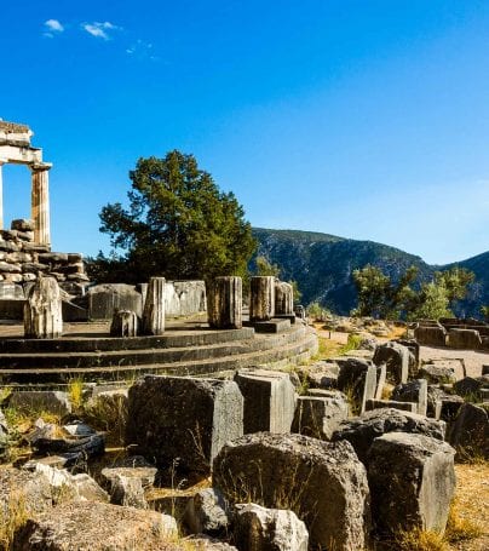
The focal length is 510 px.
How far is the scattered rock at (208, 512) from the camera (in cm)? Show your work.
Endpoints: (208, 488), (208, 534)
True span: about 29.3 cm
Span in the image = 534 - 488 = 46 px
Depth = focal length * true span / span in the image = 510 * 29.3 / 46 = 324.8 cm
